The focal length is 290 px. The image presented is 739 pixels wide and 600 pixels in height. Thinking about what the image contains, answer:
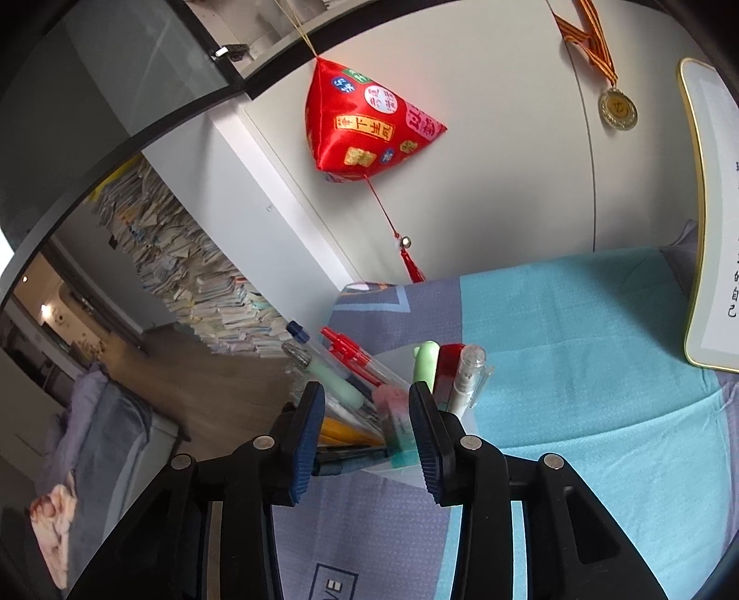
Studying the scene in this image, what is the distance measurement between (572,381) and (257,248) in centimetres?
58.9

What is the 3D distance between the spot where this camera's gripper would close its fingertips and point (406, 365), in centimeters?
13.3

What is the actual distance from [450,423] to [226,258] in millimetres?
824

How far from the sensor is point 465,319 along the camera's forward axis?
26.5cm

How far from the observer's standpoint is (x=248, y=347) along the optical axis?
1.245m

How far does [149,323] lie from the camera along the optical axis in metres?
2.592

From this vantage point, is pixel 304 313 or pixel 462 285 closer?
pixel 462 285

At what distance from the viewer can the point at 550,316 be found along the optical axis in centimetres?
21.9

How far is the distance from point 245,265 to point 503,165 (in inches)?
22.76

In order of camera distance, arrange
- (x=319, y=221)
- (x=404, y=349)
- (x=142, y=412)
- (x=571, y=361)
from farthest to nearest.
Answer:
(x=142, y=412), (x=319, y=221), (x=404, y=349), (x=571, y=361)

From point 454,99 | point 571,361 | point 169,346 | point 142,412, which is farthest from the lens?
point 169,346

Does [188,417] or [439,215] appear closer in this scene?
[439,215]

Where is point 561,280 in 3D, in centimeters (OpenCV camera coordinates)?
(19.2, -3.4, 23.3)

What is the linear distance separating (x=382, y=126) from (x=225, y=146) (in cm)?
28.2

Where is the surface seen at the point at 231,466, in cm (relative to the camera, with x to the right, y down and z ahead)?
(-3.8, 4.3, 6.6)

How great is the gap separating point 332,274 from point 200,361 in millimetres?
1443

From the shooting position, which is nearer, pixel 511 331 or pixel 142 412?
pixel 511 331

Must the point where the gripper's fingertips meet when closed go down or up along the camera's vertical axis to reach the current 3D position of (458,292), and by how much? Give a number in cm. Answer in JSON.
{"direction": "up", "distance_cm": 6.1}

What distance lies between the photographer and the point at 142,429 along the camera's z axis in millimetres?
893

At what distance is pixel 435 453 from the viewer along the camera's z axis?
7.4 centimetres

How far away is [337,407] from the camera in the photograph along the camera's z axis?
0.132 metres

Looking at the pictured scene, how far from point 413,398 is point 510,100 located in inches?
16.33

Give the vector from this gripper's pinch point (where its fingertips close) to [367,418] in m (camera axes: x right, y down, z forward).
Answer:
(-0.001, 0.015, 0.006)

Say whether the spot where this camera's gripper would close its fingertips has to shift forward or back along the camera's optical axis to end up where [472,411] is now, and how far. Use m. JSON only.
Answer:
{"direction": "forward", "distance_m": 0.074}

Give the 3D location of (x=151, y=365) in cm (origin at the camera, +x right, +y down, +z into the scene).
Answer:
(-199.1, 46.3, 204.8)

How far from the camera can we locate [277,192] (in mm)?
469

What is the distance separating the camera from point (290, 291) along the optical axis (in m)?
0.662
